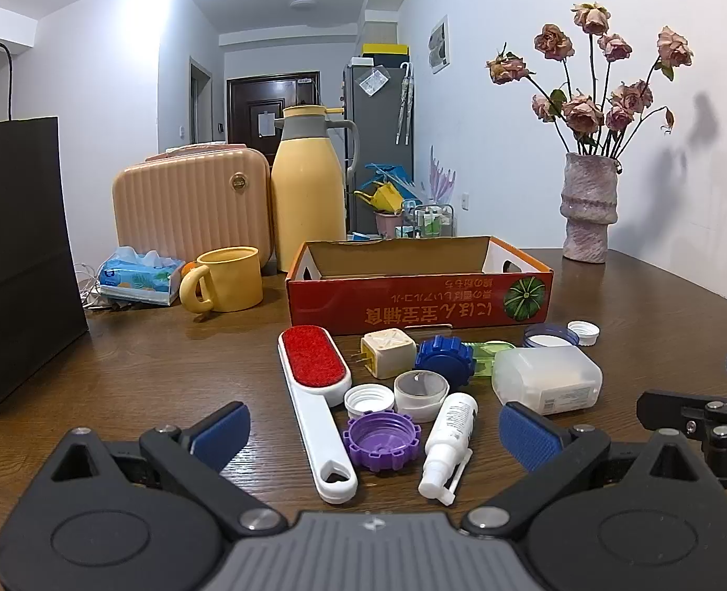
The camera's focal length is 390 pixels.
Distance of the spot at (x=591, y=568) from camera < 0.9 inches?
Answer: no
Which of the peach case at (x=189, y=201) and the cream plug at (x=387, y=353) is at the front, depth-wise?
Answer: the cream plug
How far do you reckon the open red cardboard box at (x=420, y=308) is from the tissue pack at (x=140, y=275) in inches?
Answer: roughly 17.1 inches
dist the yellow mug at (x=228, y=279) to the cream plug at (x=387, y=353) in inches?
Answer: roughly 11.1 inches
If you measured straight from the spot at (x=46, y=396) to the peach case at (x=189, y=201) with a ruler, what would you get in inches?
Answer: roughly 16.6 inches
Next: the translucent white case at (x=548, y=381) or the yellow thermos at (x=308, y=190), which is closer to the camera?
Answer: the translucent white case
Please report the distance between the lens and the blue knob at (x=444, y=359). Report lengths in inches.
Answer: roughly 12.6 inches
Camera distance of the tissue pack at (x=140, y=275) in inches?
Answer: roughly 21.6 inches
